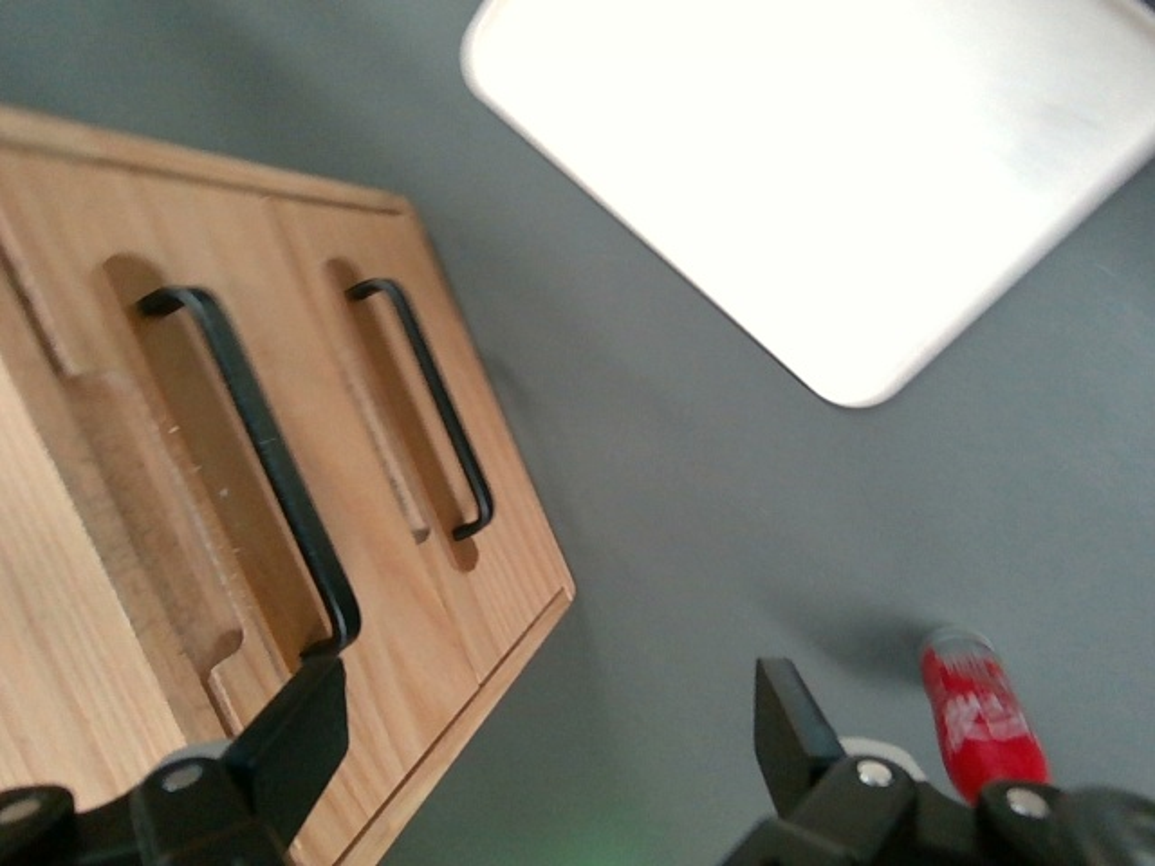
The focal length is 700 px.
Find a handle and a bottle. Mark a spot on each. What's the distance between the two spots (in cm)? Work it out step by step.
Handle: pixel (163, 302), depth ≈ 28.2 cm
Bottle: pixel (988, 744), depth ≈ 37.8 cm
Gap across the image ≈ 45.3 cm
Depth gap = 37.8 - 28.2 = 9.6 cm
Total distance = √(gap across the image² + depth gap²) = √(45.3² + 9.6²) = 46.3 cm
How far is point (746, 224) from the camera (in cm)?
46.9
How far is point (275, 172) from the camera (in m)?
0.406
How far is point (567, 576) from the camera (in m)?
0.565
